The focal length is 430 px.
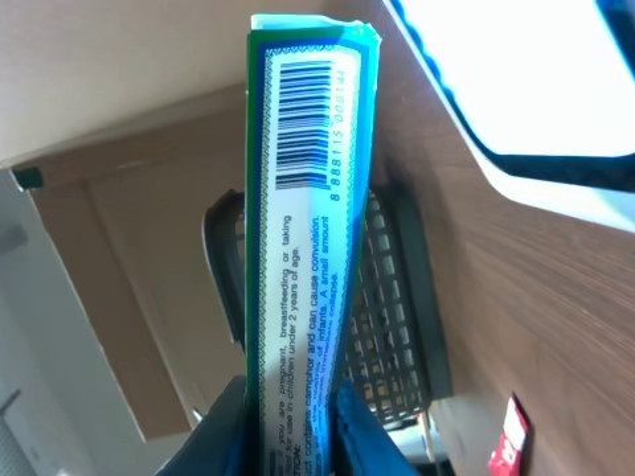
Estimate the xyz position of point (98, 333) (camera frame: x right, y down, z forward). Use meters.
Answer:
(-0.525, 0.230, 0.994)

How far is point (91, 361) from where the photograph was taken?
2.787 metres

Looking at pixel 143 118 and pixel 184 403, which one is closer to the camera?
pixel 143 118

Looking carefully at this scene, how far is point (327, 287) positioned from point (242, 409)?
0.085 ft

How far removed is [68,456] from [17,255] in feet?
4.695

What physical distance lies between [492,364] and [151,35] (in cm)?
45.4

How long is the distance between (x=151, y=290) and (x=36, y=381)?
2.422 meters

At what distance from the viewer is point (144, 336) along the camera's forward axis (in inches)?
39.70

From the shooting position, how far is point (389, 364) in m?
0.615

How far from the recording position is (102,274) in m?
0.955

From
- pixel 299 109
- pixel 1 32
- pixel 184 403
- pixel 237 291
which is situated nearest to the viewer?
pixel 299 109

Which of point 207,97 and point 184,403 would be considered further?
point 184,403

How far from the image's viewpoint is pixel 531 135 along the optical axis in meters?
0.084

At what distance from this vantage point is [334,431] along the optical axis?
8.0cm

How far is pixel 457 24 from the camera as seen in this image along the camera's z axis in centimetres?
8.5

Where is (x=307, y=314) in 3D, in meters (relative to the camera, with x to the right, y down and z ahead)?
(-0.002, 0.013, 0.076)

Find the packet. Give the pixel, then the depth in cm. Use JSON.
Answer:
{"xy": [303, 238], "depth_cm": 7.4}

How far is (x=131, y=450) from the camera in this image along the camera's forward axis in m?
2.943
